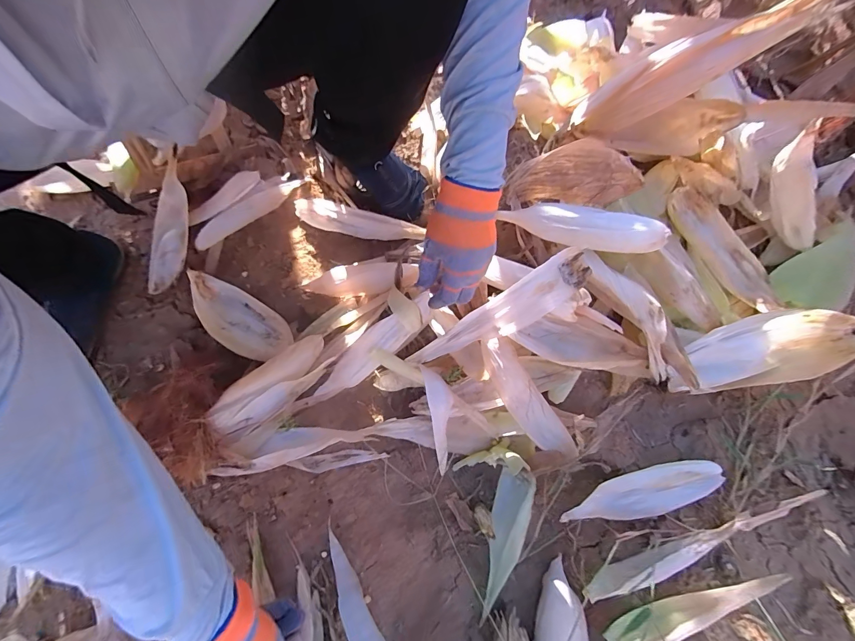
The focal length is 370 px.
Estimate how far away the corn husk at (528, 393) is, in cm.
48.9
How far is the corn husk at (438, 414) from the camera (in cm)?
50.9
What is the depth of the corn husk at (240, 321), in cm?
56.7
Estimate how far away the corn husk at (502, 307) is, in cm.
47.4
